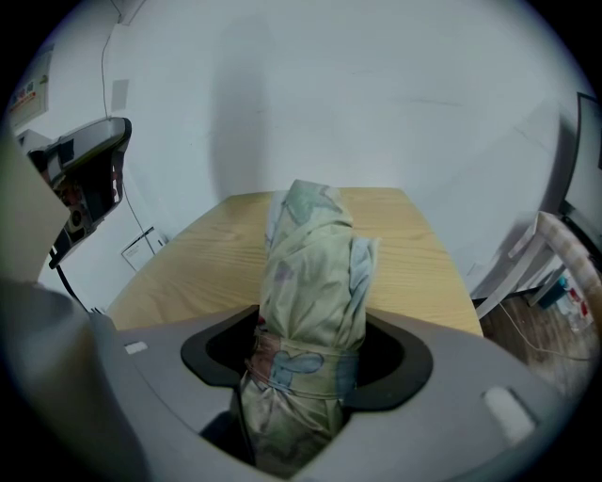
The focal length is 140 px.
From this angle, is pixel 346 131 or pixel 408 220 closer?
pixel 408 220

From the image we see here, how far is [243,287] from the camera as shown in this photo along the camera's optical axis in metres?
0.17

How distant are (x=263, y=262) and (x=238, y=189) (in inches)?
16.00

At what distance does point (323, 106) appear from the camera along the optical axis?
27.3cm

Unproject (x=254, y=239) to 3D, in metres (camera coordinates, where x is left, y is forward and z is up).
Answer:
(0.088, 0.253, -0.003)

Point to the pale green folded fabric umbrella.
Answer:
(312,273)

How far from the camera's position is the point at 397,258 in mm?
166

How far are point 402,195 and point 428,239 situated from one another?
17.0 cm

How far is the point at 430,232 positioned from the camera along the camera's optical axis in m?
0.19

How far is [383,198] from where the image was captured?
0.989ft

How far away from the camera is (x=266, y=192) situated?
18.06 inches

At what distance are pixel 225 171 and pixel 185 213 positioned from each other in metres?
0.45

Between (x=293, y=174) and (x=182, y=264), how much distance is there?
367 mm

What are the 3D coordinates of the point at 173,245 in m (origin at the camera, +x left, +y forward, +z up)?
(0.340, 0.299, -0.019)

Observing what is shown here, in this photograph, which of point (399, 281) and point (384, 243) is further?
point (384, 243)

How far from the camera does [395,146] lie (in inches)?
11.05

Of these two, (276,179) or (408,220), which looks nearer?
(408,220)

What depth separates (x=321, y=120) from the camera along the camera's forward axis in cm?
29.5
